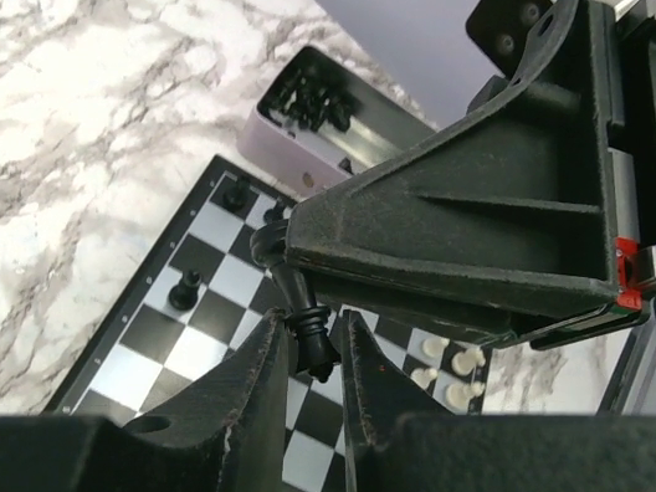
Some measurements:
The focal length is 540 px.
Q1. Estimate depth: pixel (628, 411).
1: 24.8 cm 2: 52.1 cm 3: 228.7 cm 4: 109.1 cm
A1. 2

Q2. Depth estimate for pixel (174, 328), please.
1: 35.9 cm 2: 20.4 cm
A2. 1

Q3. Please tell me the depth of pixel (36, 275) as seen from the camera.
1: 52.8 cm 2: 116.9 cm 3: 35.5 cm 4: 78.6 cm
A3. 3

